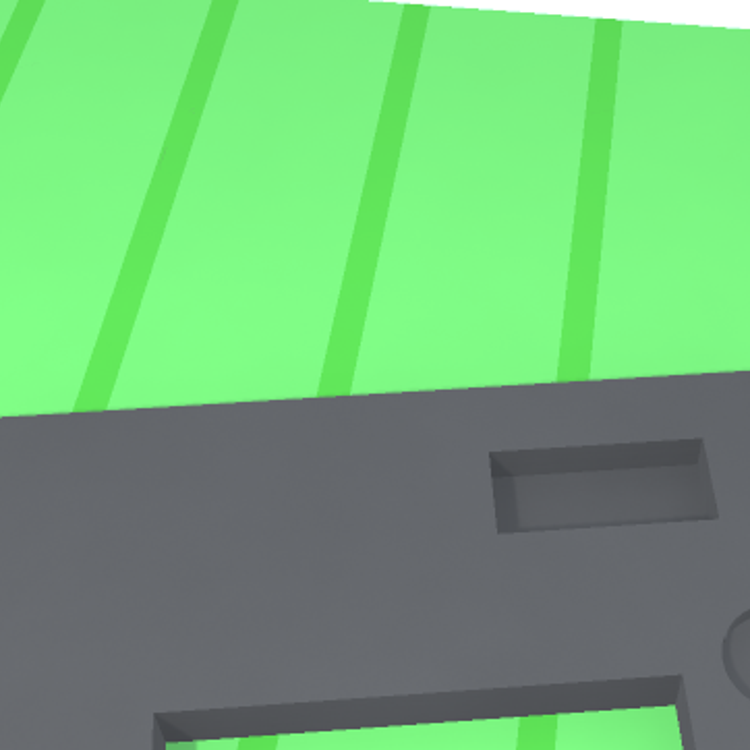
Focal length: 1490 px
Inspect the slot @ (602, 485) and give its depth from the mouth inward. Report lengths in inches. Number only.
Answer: 0.4
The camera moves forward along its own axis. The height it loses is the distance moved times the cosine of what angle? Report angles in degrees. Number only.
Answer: 39
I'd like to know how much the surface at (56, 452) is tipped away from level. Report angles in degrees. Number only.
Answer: 0
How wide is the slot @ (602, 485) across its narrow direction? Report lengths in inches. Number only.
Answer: 0.8
